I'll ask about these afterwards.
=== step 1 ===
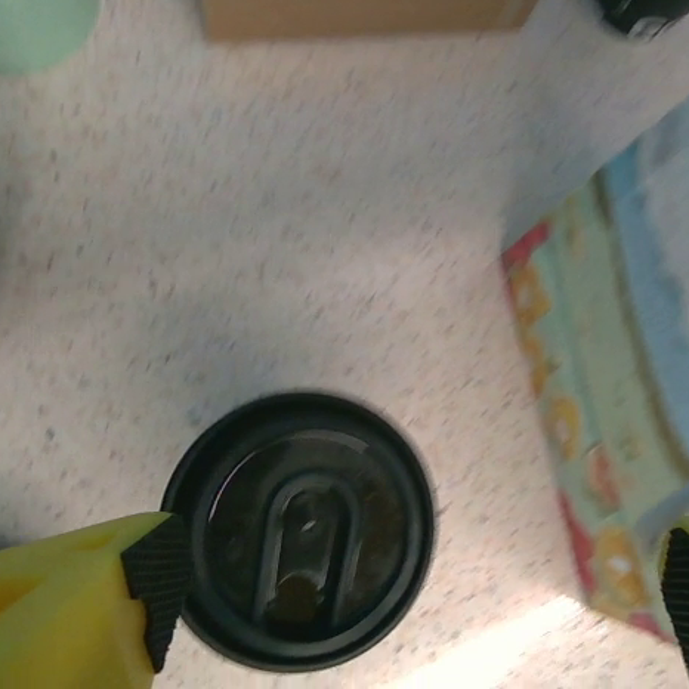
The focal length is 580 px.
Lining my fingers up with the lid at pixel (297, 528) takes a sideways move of 3.7 cm to the left.
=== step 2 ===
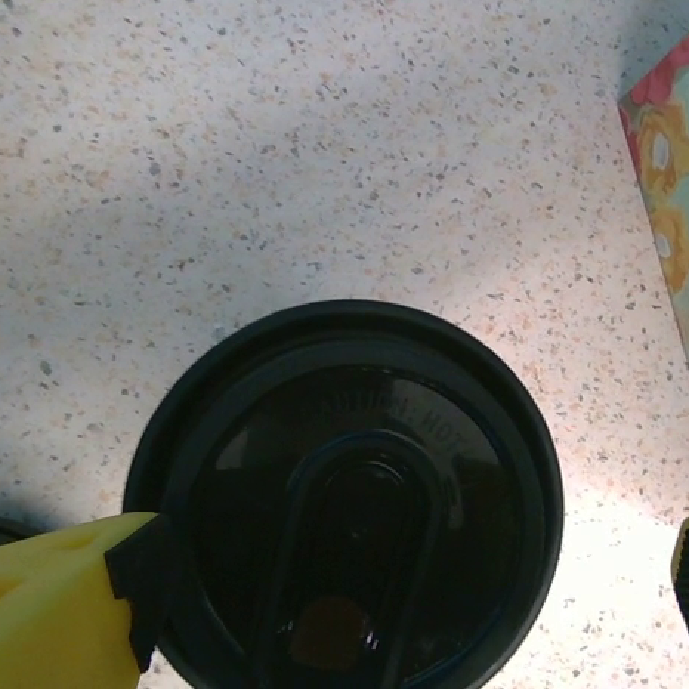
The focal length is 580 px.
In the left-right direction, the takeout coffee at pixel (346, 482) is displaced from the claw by 1.4 cm to the left.
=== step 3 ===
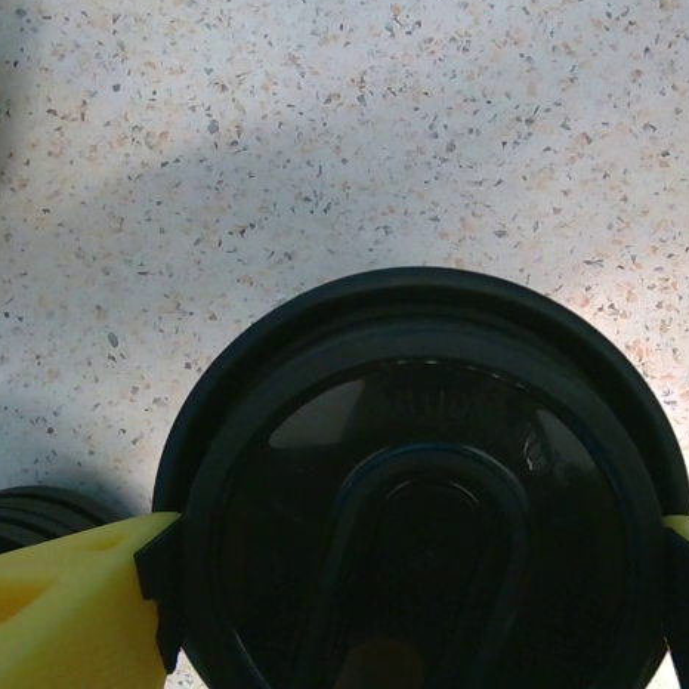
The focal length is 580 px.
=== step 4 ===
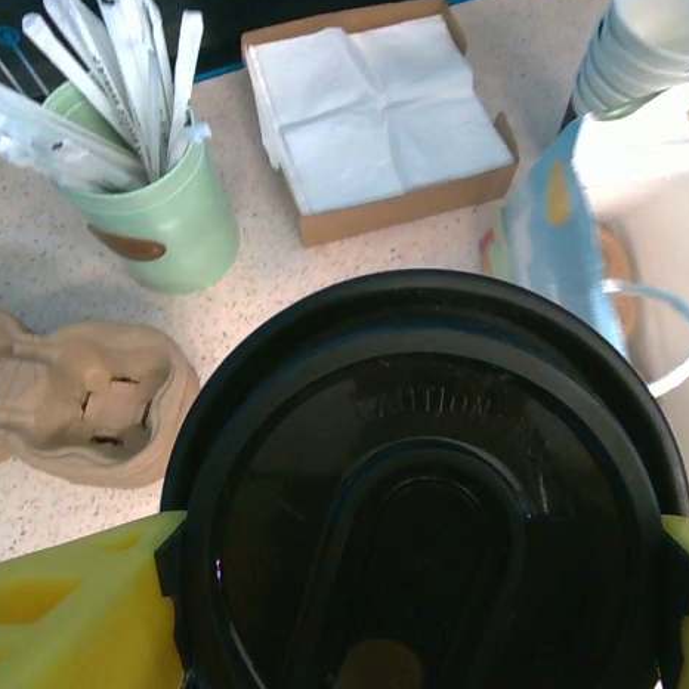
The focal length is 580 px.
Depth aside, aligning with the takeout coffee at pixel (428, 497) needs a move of 0.1 cm to the right and 1.2 cm up.
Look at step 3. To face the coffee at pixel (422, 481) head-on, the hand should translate 0.0 cm to the right and 1.5 cm up.
